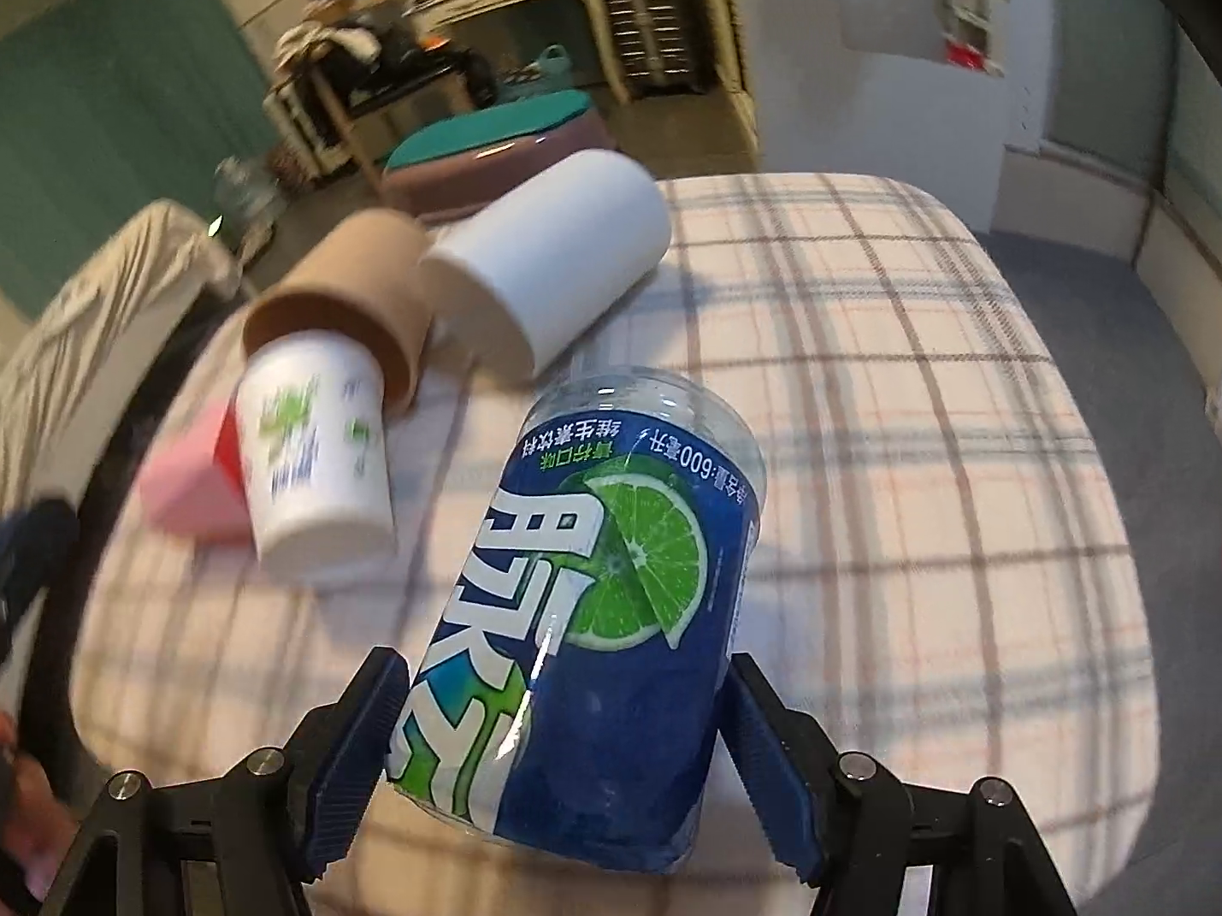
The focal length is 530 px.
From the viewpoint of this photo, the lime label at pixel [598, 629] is 9.0 centimetres away.
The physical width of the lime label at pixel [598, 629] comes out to 5.6 centimetres.
